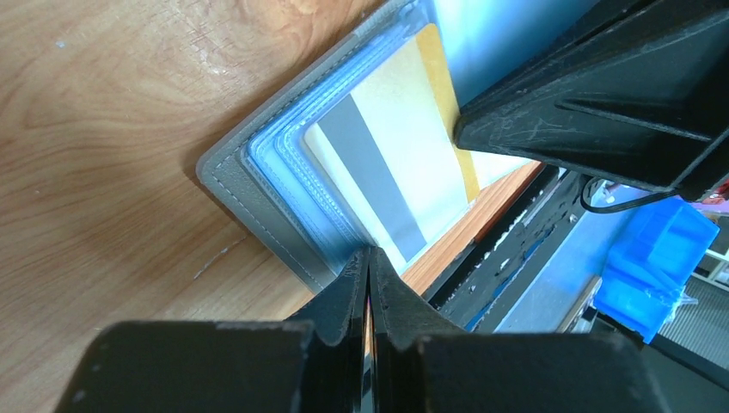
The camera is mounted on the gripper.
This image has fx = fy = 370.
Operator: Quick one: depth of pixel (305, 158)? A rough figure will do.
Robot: ~4 in
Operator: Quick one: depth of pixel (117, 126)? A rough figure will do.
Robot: ~3 in
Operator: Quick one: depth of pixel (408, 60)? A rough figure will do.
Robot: ~5 in
